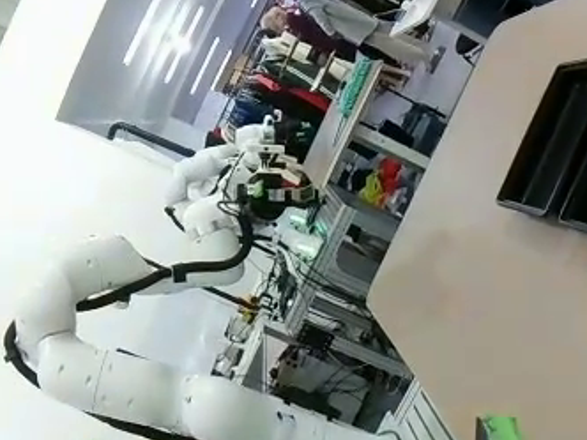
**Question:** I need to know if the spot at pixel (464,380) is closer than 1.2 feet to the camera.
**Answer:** no

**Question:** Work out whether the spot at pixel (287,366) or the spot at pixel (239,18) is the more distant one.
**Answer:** spot at pixel (239,18)

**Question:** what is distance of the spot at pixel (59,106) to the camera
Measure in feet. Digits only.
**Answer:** 13.2

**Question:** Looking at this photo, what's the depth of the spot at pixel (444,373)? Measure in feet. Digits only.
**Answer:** 2.4

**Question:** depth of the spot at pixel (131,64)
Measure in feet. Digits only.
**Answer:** 16.2

